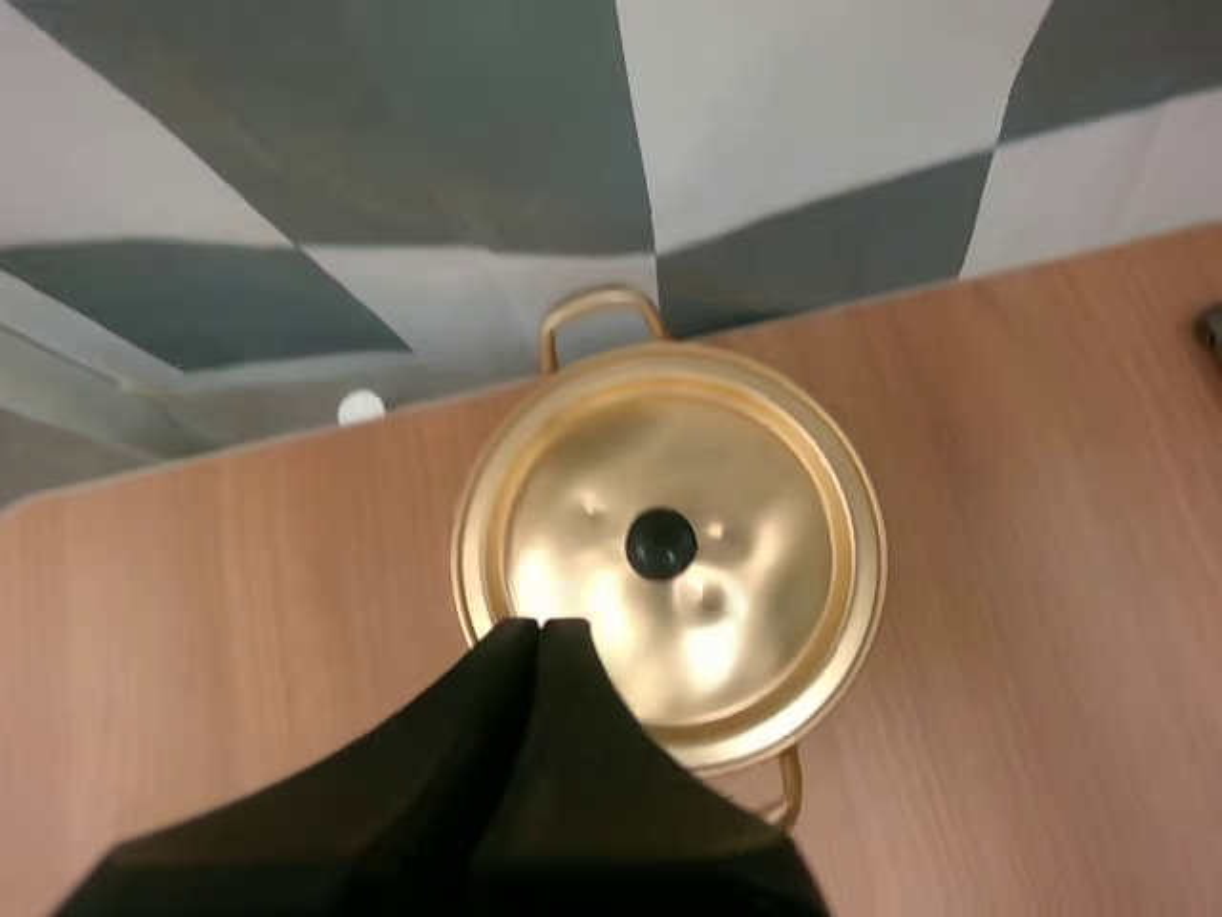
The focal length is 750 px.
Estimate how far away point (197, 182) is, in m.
0.276
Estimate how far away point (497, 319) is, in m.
0.396
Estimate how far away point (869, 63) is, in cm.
26.8
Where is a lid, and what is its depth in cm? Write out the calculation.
Pixel: (673, 501)
Edge pixels: (498, 434), (866, 648)
Size in the image = √((866 - 498)² + (648 - 434)²) = 426 px
Physical size ≈ 16.9 cm
Depth = focal length × physical size / size in the image = 750 × 16.9 / 426 = 29.8 cm
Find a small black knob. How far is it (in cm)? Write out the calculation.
Pixel: (659, 543)
Edge pixels: (634, 570), (684, 520)
Size in the image = √((684 - 634)² + (570 - 520)²) = 71 px
Physical size ≈ 2.6 cm
Depth = focal length × physical size / size in the image = 750 × 2.6 / 71 = 27.5 cm
